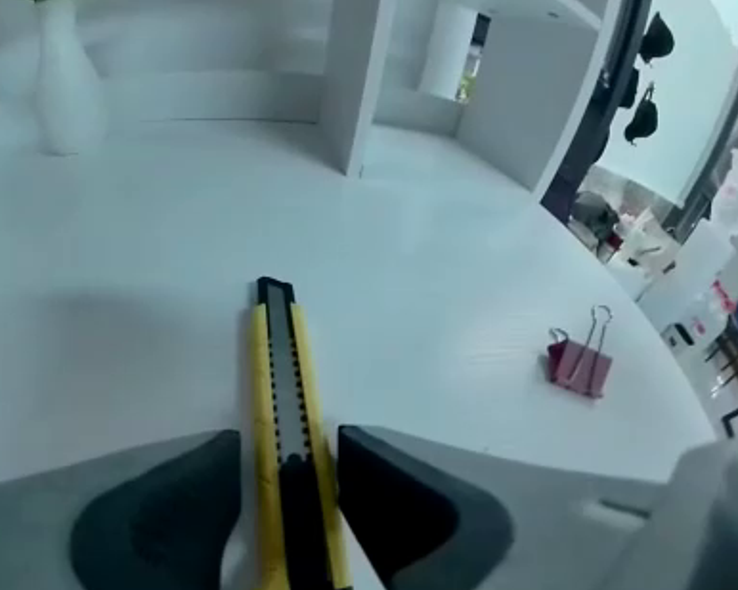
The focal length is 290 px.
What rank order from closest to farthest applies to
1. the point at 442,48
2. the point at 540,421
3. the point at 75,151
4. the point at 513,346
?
the point at 540,421 < the point at 513,346 < the point at 75,151 < the point at 442,48

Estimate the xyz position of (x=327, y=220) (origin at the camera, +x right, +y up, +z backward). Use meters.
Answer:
(-0.031, 0.060, -0.225)

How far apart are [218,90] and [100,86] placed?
7.12 inches

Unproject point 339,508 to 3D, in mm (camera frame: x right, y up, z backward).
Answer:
(-7, -81, -95)

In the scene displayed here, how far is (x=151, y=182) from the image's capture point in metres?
0.208

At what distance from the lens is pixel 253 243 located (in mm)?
183

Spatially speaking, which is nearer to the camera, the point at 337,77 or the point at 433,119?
the point at 337,77

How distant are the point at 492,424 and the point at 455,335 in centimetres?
5.4

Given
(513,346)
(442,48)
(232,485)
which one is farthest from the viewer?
(442,48)

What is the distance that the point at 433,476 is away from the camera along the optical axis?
66 millimetres

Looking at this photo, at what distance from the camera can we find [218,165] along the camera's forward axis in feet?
0.843

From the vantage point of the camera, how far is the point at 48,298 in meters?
0.102

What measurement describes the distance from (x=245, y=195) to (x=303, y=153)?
13.2 cm

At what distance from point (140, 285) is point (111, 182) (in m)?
0.169

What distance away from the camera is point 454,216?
11.20 inches

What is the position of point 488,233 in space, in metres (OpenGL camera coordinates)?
(0.116, 0.058, -0.278)

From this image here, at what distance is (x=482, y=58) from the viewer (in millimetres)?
421

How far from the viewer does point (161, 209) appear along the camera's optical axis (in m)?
0.185

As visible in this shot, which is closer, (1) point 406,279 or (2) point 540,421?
(2) point 540,421

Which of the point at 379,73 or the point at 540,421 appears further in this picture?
the point at 379,73

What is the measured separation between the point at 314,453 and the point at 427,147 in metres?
0.452

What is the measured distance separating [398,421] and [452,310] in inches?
3.40

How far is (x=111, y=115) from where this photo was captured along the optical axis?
29.8 centimetres
